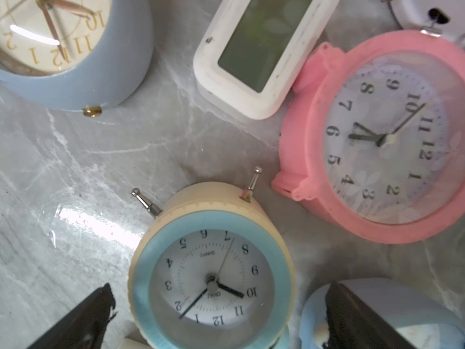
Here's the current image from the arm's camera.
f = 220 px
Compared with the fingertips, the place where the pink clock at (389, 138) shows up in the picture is higher.
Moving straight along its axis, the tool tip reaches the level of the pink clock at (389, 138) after 5.6 centimeters.
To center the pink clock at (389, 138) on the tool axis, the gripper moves 9.8 centimeters right and 5.2 centimeters up.
